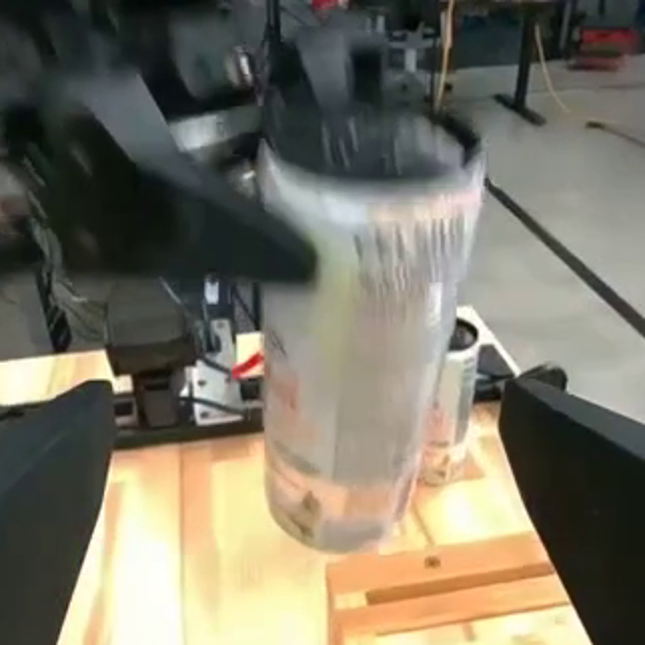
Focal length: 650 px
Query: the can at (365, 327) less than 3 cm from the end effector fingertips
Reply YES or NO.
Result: NO
